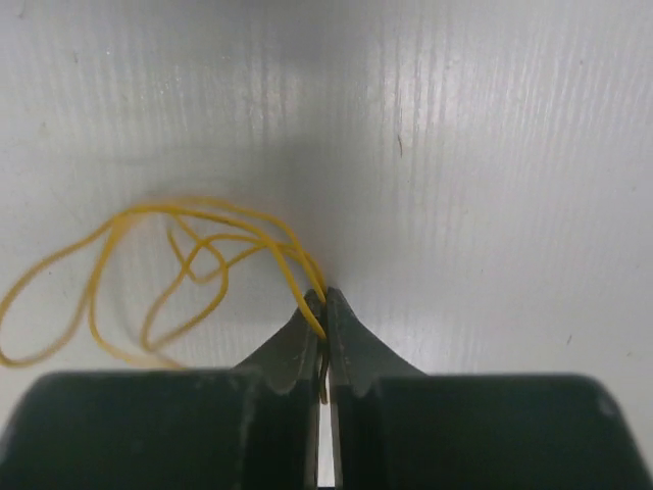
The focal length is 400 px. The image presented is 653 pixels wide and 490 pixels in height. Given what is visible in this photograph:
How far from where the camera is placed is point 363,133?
0.129 m

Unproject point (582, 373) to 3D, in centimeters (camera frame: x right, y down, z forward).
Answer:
(10.8, 5.2, 16.8)

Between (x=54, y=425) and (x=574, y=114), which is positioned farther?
(x=574, y=114)

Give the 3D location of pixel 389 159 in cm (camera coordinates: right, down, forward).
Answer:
(2.0, -3.0, 13.2)

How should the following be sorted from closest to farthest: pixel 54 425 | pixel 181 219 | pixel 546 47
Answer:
pixel 54 425, pixel 546 47, pixel 181 219

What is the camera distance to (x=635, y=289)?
0.497 feet

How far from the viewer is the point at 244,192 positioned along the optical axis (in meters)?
0.137

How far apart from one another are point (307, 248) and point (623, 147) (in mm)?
111

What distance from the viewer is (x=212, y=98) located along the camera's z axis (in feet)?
0.410

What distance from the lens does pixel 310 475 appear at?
0.076 metres

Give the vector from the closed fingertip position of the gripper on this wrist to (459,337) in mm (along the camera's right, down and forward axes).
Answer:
(55, 18, 11)

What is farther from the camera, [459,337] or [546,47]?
[459,337]

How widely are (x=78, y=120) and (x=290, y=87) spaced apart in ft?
0.229

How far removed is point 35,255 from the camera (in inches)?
5.78

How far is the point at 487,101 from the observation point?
0.410 feet

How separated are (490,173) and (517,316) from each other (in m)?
0.061

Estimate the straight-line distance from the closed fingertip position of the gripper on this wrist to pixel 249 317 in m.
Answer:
0.032

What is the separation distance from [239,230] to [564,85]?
0.381 feet

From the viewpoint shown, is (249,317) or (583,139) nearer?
(583,139)

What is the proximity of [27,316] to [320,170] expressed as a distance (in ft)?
0.431

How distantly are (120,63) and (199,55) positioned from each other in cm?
2.5

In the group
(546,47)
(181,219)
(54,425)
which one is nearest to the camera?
(54,425)

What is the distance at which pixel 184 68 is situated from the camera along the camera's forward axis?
0.122 m

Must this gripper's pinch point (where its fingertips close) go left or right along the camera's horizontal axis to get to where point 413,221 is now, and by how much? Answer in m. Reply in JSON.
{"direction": "right", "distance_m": 0.032}

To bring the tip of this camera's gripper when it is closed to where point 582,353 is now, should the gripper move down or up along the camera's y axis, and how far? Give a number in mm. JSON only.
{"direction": "down", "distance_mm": 25}

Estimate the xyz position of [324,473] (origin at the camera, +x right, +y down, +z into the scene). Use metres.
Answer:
(-0.001, 0.108, 0.192)

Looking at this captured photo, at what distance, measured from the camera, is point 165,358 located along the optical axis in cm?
16.5
